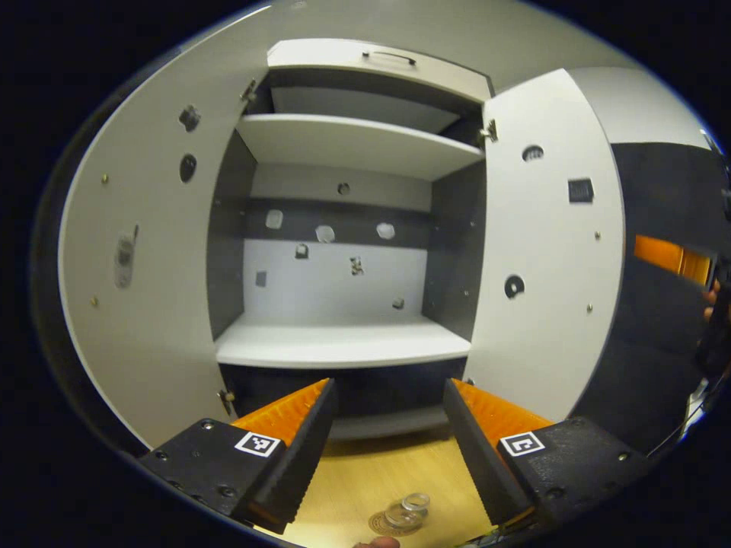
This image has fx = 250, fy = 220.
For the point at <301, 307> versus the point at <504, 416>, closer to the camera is the point at <504, 416>.
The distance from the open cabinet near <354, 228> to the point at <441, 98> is 43.0 cm.
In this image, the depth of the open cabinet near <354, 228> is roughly 60.5 cm.
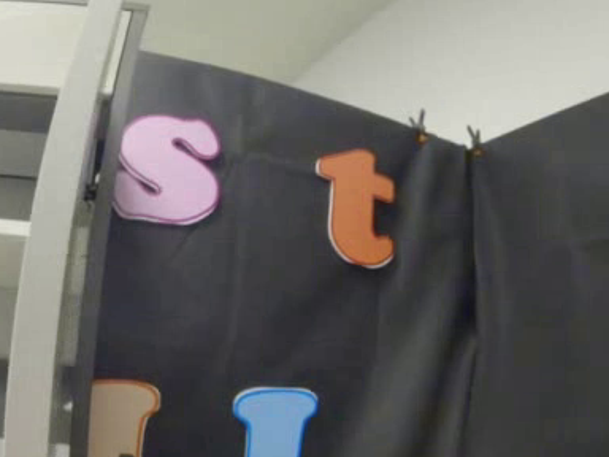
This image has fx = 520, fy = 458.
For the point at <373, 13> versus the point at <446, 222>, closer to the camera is the point at <446, 222>.
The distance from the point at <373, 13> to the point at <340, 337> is 131.9 cm.
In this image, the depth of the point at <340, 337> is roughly 87.2 cm.
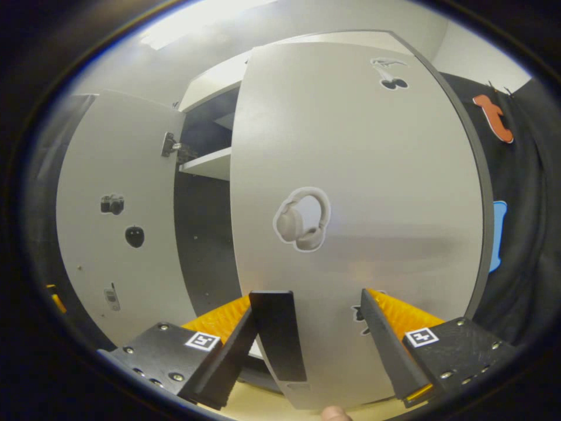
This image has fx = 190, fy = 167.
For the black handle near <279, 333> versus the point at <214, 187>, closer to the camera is the black handle near <279, 333>.
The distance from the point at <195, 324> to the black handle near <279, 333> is 6.7 cm.
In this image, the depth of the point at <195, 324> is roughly 8.9 cm.
